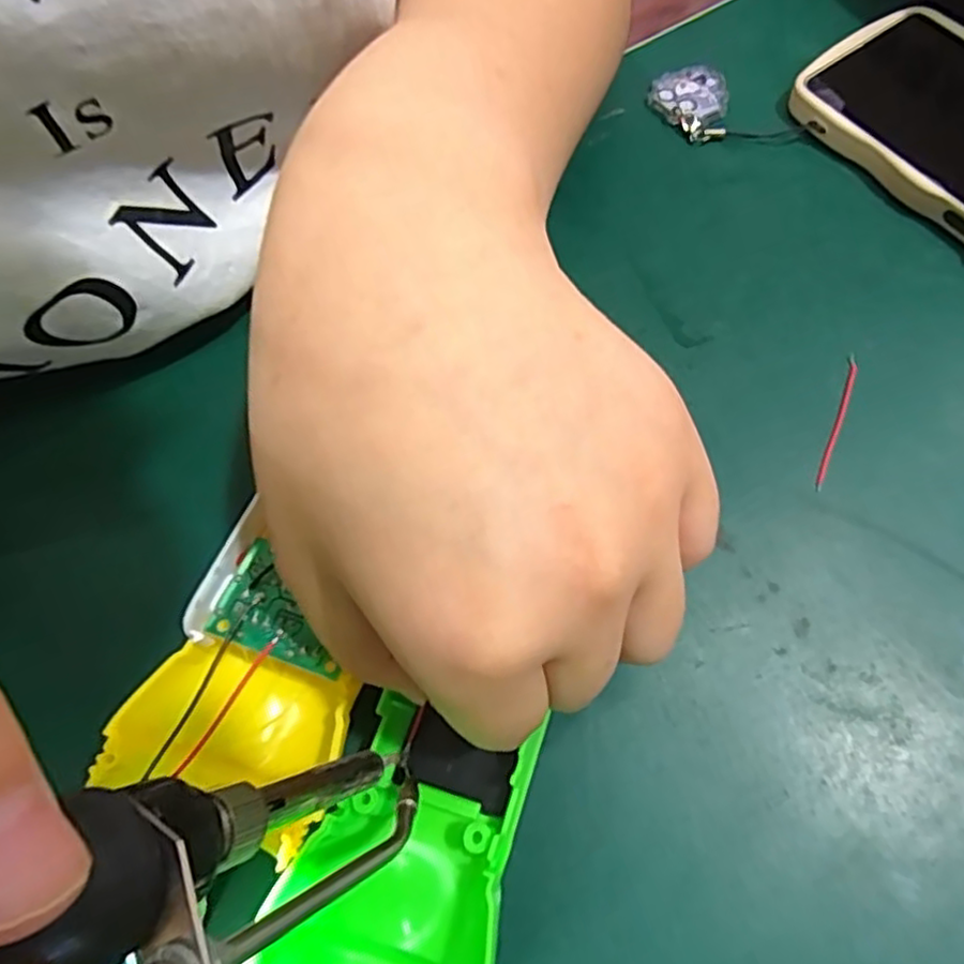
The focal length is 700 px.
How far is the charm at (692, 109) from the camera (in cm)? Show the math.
Edges: (646, 98), (728, 98)
True span ~ 3.3 cm
Span in pixels = 728 - 646 = 82 px
Distance from the camera = focal length * true span / span in pixels = 700 * 3.3 / 82 = 28.2 cm
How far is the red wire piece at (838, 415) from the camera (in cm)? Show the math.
Edges: (855, 358), (818, 490)
True span ~ 4.4 cm
Span in pixels = sqrt((855 - 818)**2 + (490 - 358)**2) = 137 px
Distance from the camera = focal length * true span / span in pixels = 700 * 4.4 / 137 = 22.5 cm
